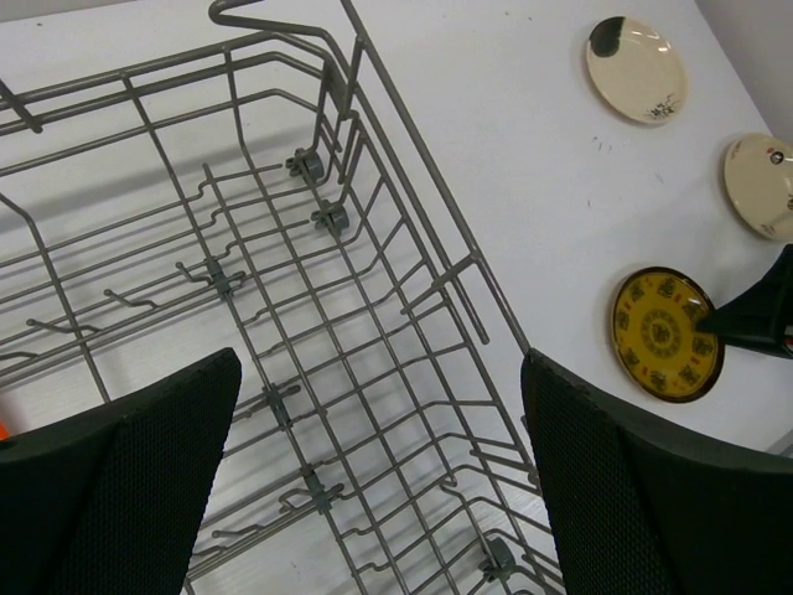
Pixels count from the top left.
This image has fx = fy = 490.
The dish rack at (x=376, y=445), left of the hand or right of it?
Left
If the end effector travels 0.2 m straight along where it's pointed, does it stop short of the dish rack? (yes/no)
No
